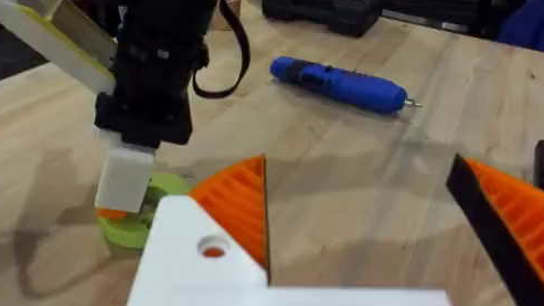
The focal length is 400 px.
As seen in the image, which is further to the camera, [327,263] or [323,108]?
[323,108]

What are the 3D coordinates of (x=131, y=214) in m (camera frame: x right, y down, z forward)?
(-0.126, 0.055, 0.359)

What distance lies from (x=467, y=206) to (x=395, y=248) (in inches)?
8.88

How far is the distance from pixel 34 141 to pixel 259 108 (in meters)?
0.277

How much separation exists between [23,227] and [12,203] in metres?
0.037

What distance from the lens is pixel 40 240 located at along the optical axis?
0.352m

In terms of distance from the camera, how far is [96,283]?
0.322 metres

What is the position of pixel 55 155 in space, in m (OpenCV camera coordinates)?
(-0.242, 0.002, 0.445)

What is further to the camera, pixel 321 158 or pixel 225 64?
pixel 225 64

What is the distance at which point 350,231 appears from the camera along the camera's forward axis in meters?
0.383

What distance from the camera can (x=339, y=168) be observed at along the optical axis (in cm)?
45.6

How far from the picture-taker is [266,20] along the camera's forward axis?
2.693 ft

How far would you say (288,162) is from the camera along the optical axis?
45.8 centimetres

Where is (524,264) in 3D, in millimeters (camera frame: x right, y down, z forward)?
(74, 32, 119)

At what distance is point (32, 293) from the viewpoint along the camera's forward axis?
0.311m

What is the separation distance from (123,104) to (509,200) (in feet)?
0.780

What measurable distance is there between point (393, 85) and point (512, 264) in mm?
444

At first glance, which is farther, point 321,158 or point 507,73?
point 507,73

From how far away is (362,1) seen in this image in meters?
0.797

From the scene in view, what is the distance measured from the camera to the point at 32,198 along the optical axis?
15.40 inches

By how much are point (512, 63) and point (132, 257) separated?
28.07 inches

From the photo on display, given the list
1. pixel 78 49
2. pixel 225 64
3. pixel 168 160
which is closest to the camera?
pixel 78 49

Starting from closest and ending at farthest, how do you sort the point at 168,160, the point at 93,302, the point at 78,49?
the point at 78,49 → the point at 93,302 → the point at 168,160
